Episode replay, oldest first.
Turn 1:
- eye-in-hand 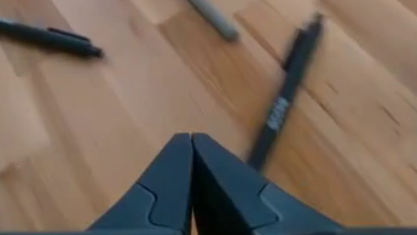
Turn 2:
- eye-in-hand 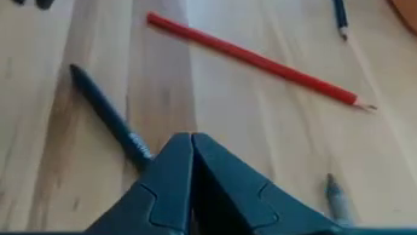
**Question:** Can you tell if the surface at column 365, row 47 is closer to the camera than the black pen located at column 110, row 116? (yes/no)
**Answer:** no

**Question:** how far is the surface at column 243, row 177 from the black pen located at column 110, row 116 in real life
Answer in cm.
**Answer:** 15.6

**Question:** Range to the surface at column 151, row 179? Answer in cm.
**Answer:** 7.6

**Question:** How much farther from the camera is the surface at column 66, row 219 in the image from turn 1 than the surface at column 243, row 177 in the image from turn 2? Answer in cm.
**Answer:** 11.0

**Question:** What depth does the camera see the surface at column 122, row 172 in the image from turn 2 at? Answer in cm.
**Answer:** 21.0

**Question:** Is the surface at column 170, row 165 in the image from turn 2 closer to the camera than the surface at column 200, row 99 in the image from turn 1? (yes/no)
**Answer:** yes

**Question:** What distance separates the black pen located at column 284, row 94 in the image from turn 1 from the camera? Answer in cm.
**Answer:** 22.1

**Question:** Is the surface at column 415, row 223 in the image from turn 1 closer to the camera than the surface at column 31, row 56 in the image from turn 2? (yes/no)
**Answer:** yes

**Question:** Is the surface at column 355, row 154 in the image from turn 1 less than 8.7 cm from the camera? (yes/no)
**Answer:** no

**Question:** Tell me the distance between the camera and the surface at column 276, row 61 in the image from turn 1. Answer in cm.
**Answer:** 23.2

